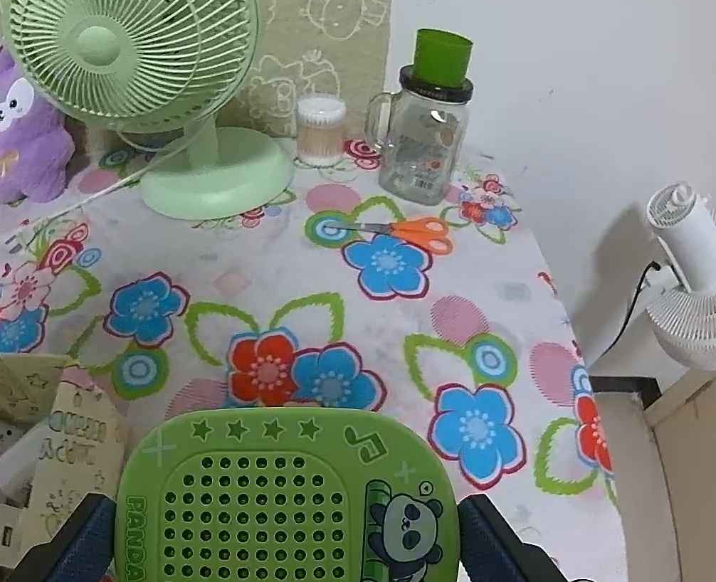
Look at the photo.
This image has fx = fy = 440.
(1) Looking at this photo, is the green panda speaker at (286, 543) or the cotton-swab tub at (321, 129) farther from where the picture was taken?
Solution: That would be the cotton-swab tub.
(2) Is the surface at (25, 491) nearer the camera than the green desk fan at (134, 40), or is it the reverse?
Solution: The surface at (25, 491) is the nearer one.
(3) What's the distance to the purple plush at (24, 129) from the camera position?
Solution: I'd say 0.377 m.
